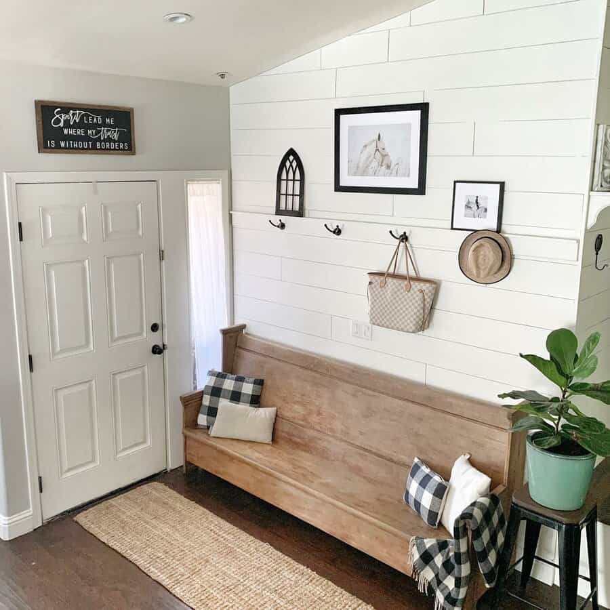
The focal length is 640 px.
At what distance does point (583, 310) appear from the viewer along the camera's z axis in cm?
277

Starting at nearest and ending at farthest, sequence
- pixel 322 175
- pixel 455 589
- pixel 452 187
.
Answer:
pixel 455 589
pixel 452 187
pixel 322 175

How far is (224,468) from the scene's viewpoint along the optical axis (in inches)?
145

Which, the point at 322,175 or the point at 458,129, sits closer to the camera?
the point at 458,129

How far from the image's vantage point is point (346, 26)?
3.16 metres

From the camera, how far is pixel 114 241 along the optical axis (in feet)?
11.7

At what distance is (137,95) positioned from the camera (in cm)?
355

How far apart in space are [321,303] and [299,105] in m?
1.13

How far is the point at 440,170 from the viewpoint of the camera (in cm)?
306

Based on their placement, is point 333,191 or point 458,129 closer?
point 458,129

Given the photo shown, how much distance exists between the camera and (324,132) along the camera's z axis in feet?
11.6

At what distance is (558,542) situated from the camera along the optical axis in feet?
8.05

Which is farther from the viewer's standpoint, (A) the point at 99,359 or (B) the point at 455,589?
(A) the point at 99,359

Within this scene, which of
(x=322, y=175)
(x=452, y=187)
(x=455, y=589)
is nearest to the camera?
(x=455, y=589)

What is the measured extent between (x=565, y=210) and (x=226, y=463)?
2.25 metres

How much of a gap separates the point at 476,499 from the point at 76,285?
229cm

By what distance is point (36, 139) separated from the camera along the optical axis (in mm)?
3180

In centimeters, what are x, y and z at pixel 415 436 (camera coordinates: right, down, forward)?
(55, 66, 319)

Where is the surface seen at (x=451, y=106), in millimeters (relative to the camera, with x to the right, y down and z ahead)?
(682, -925, 2973)

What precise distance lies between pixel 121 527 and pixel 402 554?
1.54 m

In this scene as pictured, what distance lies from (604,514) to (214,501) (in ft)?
6.75

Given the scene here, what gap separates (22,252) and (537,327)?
249 cm

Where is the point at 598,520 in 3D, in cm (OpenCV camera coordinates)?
(130, 95, 283)
